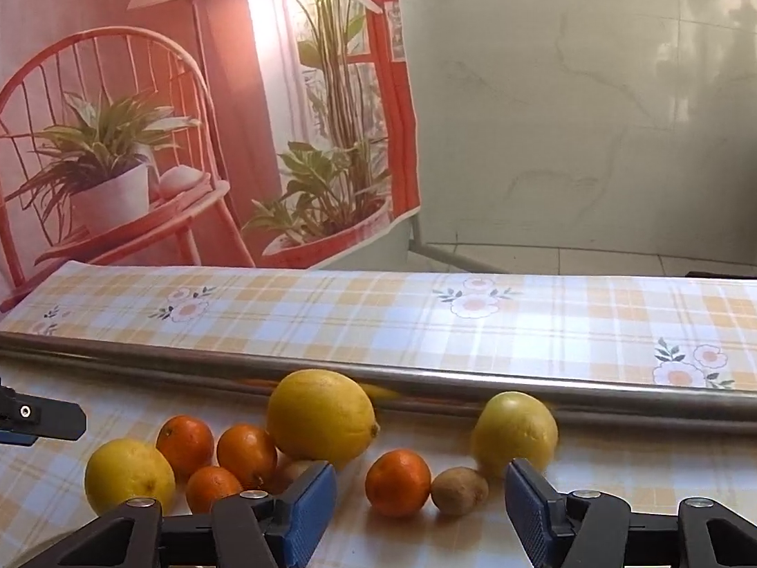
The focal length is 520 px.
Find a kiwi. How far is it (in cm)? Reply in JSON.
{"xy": [460, 490], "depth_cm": 25.1}
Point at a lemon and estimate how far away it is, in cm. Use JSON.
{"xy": [128, 477], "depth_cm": 24.0}
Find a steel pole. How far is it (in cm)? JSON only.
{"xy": [445, 388], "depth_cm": 30.5}
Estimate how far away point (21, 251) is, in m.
0.612
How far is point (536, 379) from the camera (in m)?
0.297
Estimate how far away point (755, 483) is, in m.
0.247
